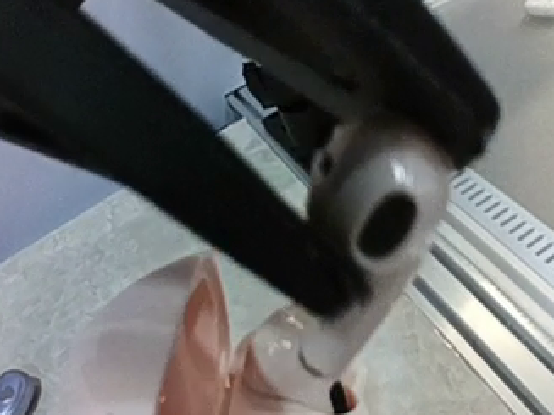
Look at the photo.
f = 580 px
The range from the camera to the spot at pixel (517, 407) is 0.34 m.
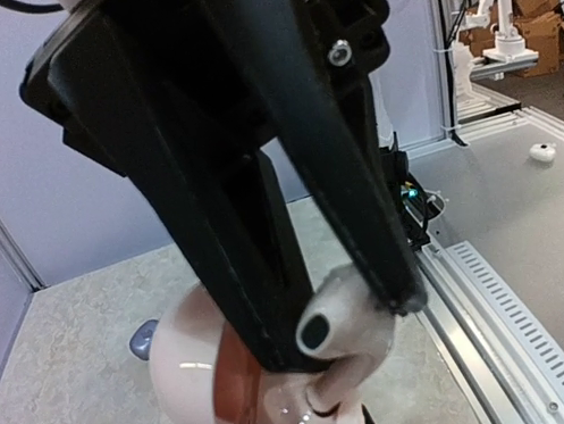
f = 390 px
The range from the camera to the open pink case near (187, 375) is 0.06 m.
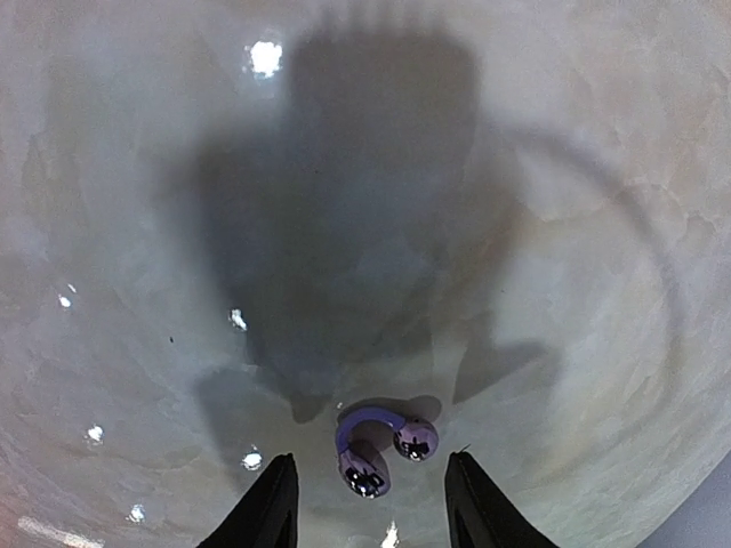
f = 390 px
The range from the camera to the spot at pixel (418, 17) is 0.06 m.
